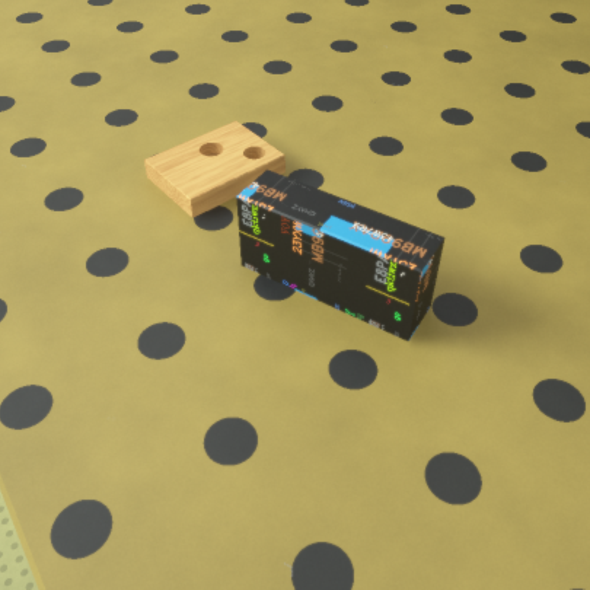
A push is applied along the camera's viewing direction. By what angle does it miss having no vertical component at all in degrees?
47
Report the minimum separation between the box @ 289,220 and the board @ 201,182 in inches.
1.5
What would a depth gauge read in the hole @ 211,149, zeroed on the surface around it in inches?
0.3
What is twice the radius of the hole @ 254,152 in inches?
0.5
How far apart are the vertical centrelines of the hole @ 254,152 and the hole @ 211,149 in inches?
0.9
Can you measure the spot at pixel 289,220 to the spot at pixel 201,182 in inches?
3.3
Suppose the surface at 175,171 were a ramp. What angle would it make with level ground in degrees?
0
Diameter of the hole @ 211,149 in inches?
0.5
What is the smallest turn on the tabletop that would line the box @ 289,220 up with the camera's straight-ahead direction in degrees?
58
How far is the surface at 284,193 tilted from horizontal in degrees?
0
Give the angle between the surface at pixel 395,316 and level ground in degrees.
90
